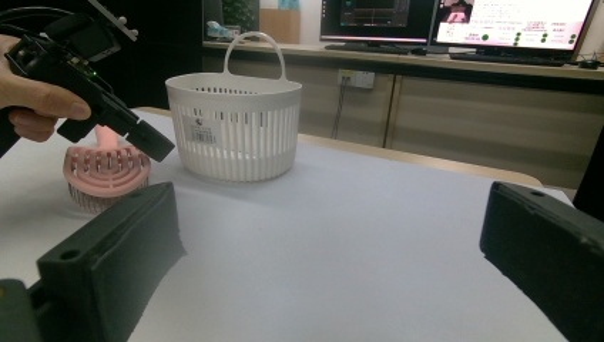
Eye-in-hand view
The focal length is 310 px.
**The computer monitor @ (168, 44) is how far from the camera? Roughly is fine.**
roughly 51 inches

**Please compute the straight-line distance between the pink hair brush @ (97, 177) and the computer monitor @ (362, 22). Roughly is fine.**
roughly 68 inches

